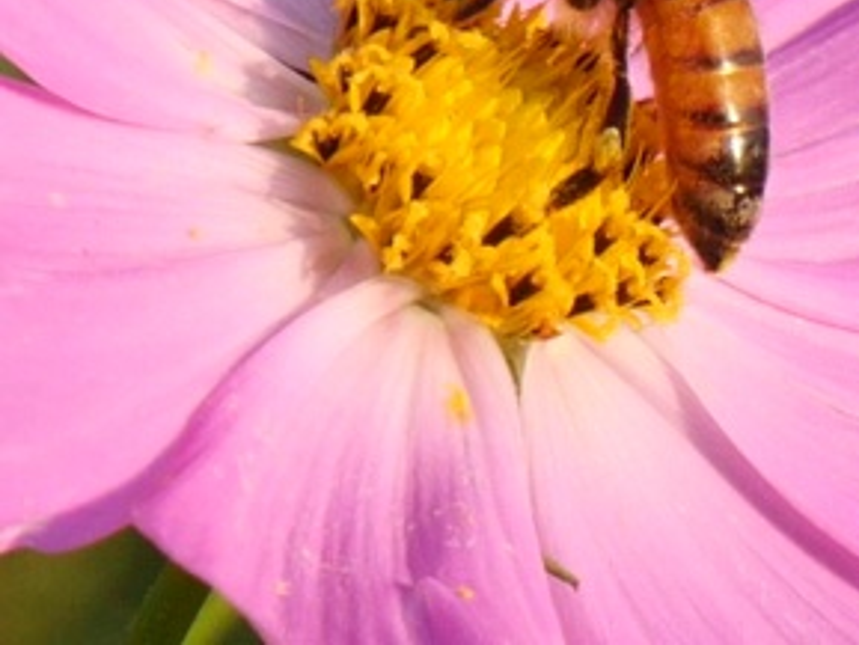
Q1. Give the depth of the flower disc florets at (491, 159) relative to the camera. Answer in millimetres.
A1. 117

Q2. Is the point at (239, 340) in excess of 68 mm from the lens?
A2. Yes

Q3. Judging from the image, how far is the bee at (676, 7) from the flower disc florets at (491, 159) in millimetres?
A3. 6

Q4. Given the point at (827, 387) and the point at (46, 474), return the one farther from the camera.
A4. point at (827, 387)

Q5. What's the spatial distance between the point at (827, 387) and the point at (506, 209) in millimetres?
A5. 10

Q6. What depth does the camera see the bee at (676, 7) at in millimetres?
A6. 118

